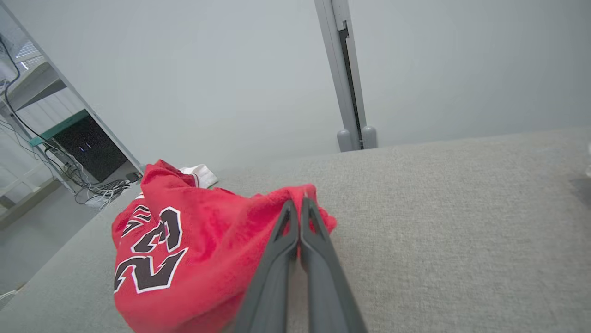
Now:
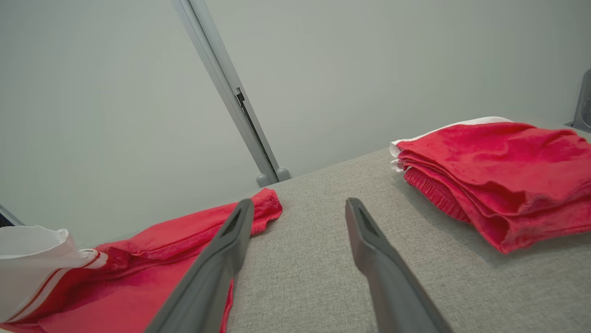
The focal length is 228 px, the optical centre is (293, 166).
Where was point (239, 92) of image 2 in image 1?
[344, 27]
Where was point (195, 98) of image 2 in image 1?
[292, 29]
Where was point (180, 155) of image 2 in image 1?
[264, 92]
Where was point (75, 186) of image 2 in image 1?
[166, 106]
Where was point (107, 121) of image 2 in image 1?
[200, 45]
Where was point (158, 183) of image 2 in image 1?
[239, 117]
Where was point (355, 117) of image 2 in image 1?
[483, 79]
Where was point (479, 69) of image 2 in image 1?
out of view
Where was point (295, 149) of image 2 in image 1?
[391, 106]
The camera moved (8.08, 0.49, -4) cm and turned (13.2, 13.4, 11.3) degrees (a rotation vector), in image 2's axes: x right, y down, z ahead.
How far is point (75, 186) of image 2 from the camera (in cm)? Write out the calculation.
In image 1: (166, 106)
Lens distortion: too large to triangulate
Depth by eye: about 73.2 cm
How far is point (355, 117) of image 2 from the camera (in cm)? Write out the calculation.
In image 1: (483, 79)
Lens distortion: too large to triangulate
Depth by eye: about 62.6 cm
